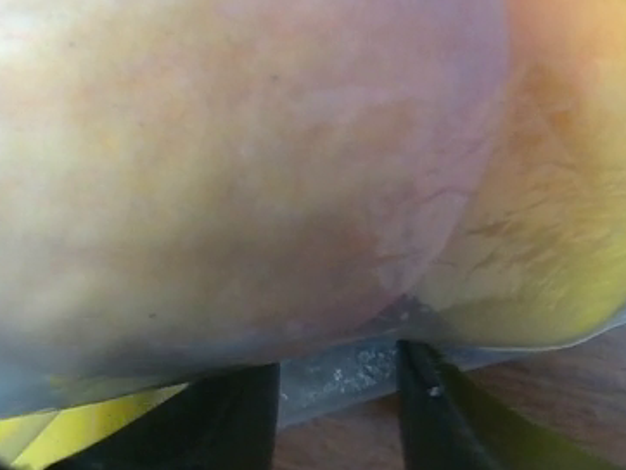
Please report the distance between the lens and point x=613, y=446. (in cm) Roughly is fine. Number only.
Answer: 16
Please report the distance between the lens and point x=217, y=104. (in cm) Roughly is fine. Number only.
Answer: 7
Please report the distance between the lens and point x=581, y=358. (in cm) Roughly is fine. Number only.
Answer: 16
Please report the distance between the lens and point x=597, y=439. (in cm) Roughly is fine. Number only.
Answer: 16
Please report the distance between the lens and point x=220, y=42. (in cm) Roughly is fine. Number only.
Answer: 7
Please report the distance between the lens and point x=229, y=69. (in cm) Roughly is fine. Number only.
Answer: 7
